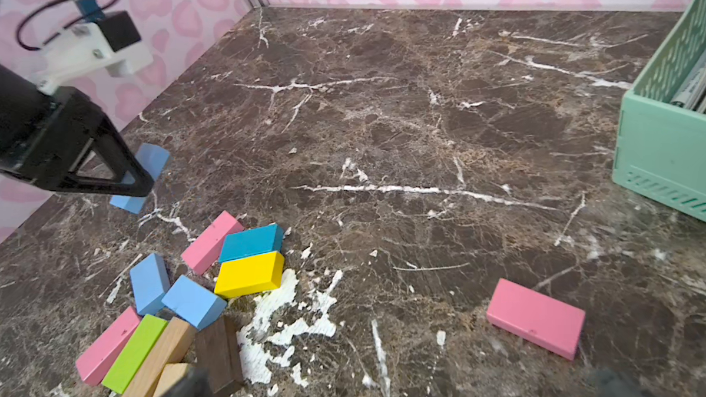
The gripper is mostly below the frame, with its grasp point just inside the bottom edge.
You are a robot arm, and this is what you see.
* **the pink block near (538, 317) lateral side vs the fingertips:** right
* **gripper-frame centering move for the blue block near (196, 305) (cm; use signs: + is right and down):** (-19.2, 18.4)
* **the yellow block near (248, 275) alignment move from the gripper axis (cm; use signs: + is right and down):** (-14.7, 16.3)
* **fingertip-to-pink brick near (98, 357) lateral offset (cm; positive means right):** -28.1
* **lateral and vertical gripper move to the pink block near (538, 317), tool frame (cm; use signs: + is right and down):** (9.1, 12.0)
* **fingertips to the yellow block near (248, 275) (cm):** 31.4
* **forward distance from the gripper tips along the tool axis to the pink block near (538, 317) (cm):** 13.8
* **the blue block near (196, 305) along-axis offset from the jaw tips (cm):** 21.0
